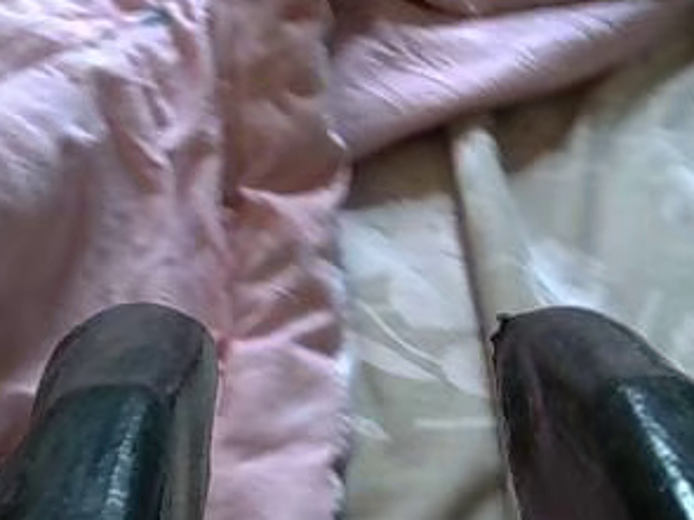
How far into the scene is the thin white rod at [488, 222], counting from the camera? I need it in centimetres. Return JSON.
Answer:
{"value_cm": 43}
i need the depth for point [243, 481]
I need it in centimetres. Return JSON.
Answer:
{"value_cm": 34}
What is the distance between the camera and point [554, 285]? I need it in centimetres. Return JSON.
Answer:
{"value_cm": 42}
